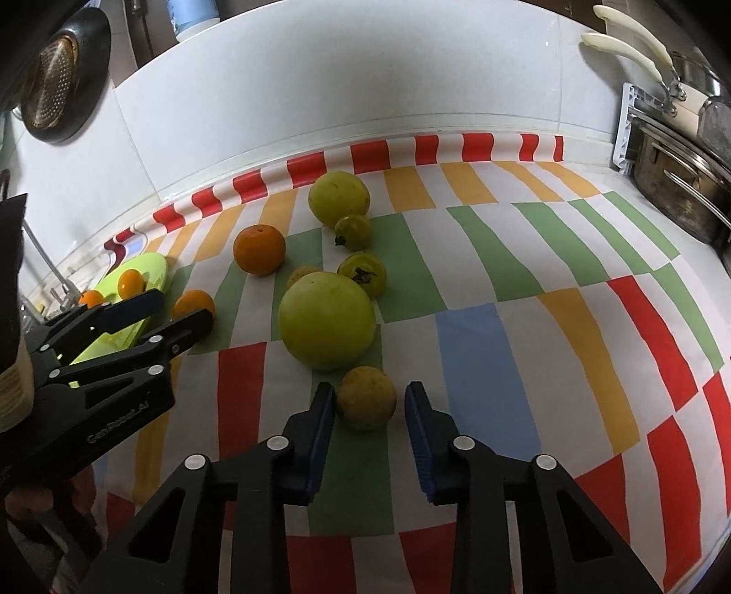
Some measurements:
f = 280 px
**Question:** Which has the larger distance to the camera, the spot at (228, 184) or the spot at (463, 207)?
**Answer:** The spot at (228, 184).

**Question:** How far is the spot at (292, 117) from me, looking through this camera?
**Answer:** 26.3 cm.

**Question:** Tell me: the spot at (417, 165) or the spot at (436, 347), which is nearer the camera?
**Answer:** The spot at (436, 347).

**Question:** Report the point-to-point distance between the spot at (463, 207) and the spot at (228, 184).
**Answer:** 27.1 cm.

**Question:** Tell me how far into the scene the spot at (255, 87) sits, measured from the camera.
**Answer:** 22.2 cm.

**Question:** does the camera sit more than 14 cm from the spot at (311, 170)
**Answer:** Yes.

